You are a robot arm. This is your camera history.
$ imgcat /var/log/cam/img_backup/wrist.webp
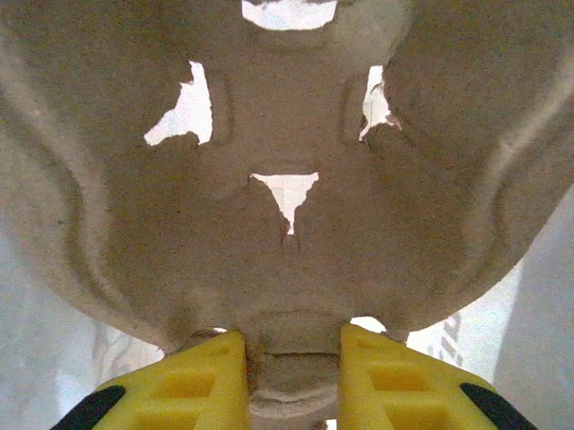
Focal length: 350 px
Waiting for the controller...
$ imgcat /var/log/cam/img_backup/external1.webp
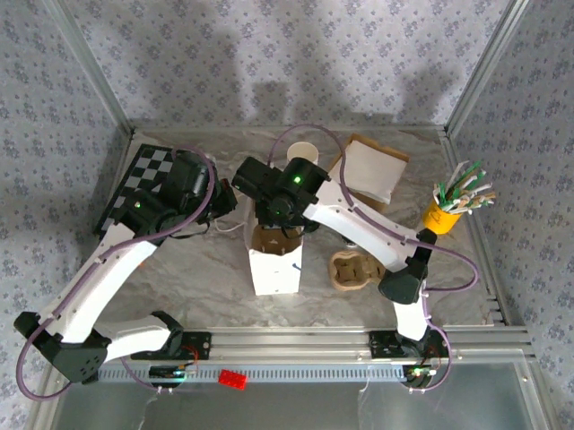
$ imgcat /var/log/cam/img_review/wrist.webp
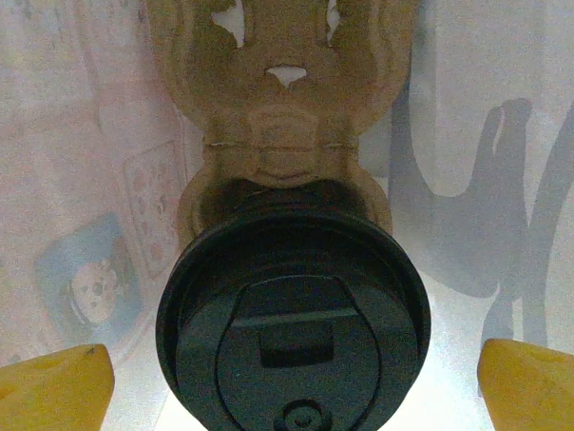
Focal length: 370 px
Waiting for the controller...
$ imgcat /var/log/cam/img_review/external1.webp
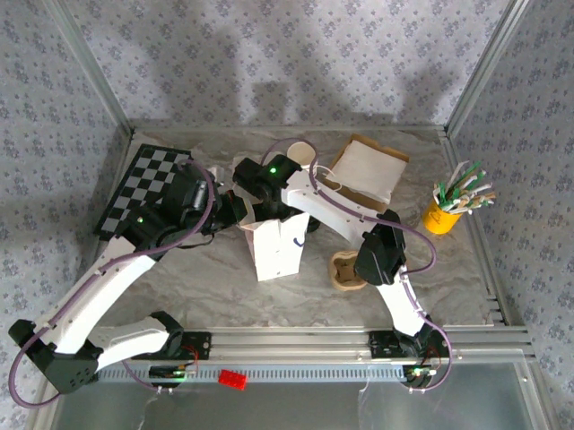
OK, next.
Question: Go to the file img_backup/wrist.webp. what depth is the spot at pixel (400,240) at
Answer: 10.1 cm

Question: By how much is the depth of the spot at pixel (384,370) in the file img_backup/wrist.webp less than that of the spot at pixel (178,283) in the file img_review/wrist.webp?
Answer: 2.7 cm

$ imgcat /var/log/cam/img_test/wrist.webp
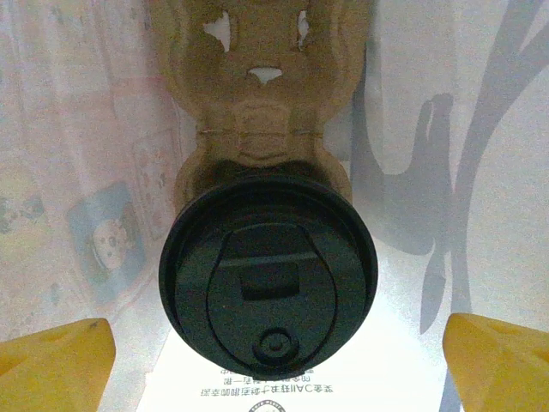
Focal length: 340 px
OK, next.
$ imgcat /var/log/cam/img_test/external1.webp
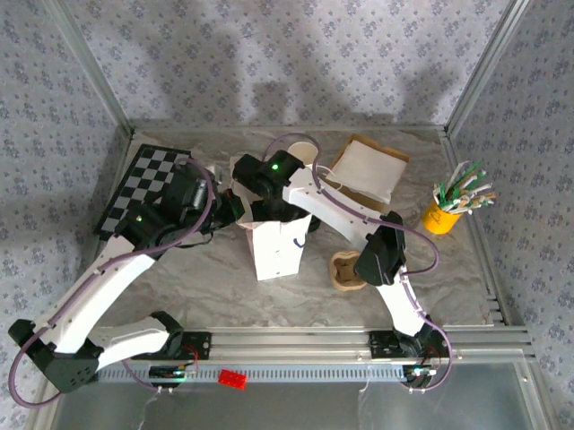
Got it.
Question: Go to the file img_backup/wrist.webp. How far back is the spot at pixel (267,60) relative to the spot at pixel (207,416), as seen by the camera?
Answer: 4.5 cm

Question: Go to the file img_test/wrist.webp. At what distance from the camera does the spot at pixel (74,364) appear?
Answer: 7.8 cm

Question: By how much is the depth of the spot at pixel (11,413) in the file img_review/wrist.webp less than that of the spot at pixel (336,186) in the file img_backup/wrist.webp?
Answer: 5.4 cm

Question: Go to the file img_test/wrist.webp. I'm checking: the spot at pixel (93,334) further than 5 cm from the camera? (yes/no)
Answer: yes

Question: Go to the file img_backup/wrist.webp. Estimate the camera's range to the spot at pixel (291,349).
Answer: 9.1 cm

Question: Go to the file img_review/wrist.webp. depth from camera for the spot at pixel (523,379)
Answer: 7.6 cm

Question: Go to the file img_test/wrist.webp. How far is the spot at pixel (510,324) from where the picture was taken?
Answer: 8.2 cm

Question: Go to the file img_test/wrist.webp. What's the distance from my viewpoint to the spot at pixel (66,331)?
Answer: 8.2 cm

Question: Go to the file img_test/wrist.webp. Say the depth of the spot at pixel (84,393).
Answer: 8.1 cm

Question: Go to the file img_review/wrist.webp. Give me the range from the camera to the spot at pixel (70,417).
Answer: 7.8 cm

